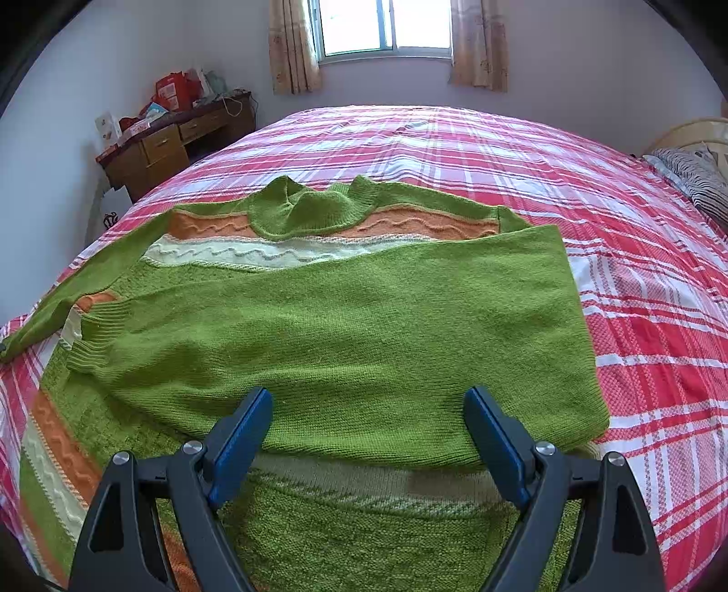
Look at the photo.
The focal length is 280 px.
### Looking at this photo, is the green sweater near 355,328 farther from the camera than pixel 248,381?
Yes

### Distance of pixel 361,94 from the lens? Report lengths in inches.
Around 60.1 in.

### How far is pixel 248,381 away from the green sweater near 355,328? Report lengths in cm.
5.8 cm or so.

